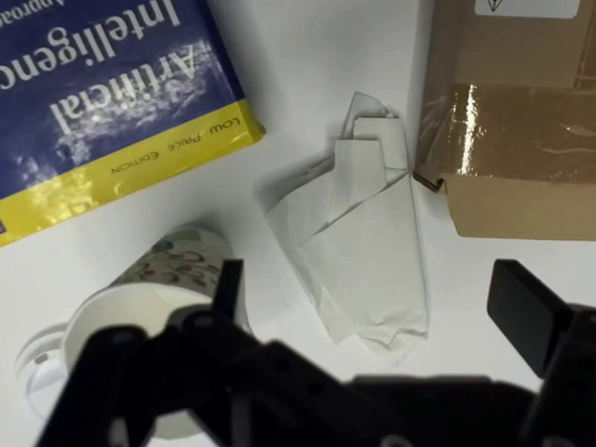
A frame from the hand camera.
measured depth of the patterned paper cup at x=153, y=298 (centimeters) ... 19.8
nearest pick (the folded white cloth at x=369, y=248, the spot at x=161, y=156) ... spot at x=161, y=156
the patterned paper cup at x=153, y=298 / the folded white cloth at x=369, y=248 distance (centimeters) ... 16.9
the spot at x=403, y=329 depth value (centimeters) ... 34.9
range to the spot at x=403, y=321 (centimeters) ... 34.6
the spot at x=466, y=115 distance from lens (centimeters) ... 26.1
